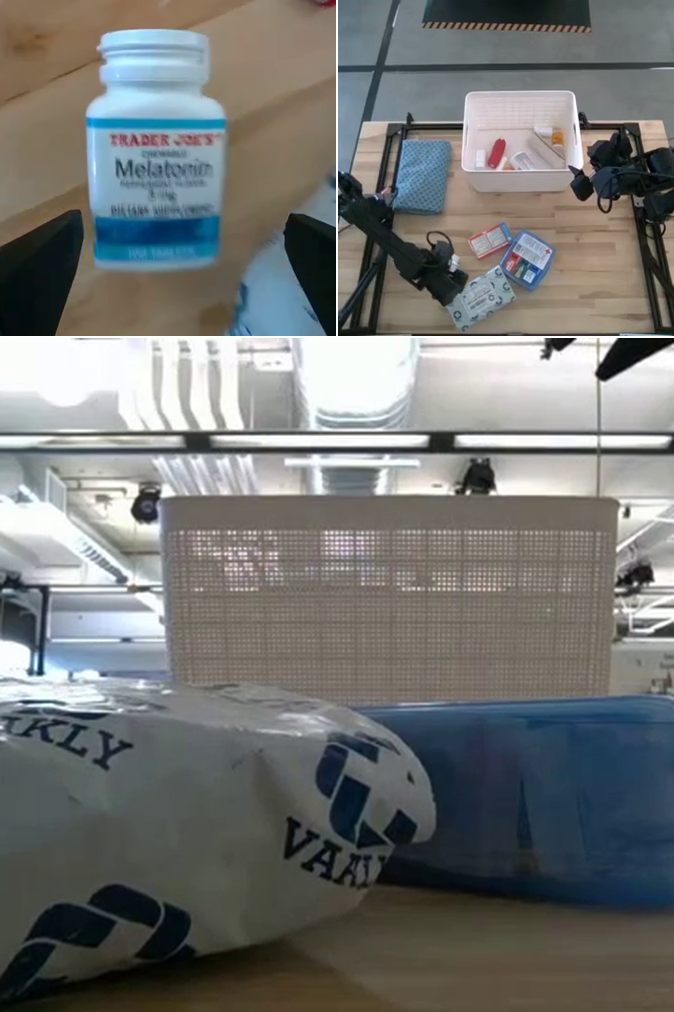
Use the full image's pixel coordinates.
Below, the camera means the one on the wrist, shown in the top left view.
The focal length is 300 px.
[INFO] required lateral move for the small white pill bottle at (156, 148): left
